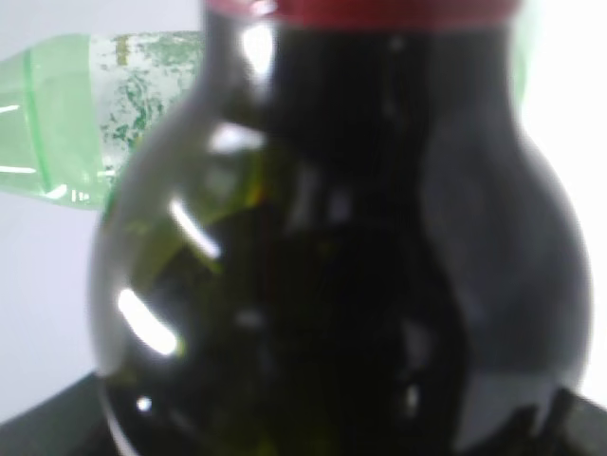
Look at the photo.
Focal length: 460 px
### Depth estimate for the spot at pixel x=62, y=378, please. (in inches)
About 17.1 inches.

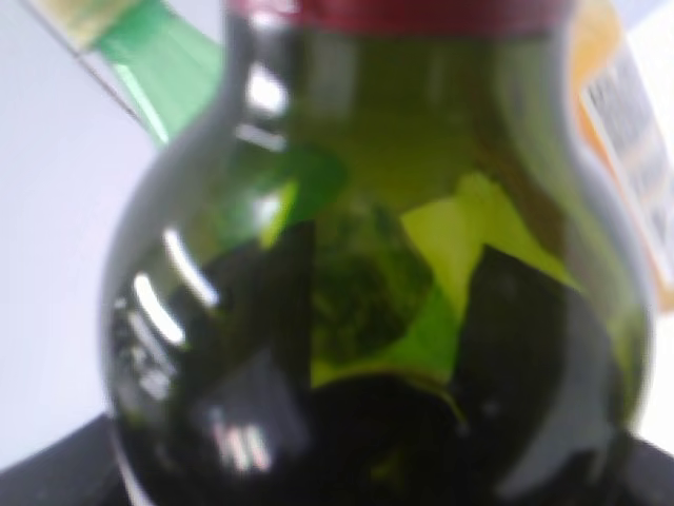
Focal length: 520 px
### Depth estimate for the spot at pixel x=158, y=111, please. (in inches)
About 13.8 inches.

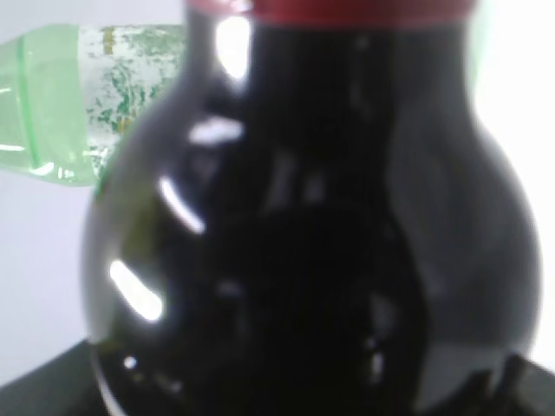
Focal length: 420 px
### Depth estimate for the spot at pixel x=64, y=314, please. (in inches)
About 17.2 inches.

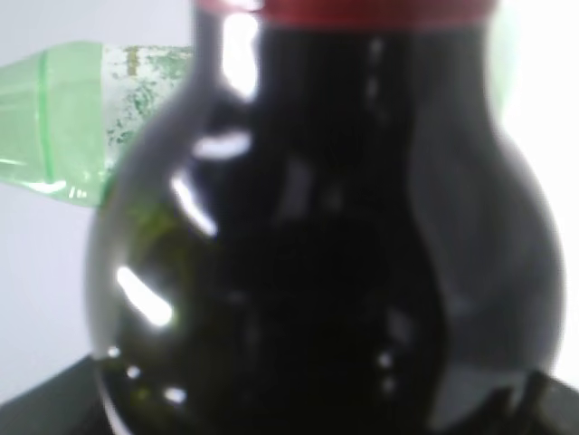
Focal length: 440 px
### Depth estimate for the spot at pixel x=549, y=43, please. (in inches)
About 6.3 inches.

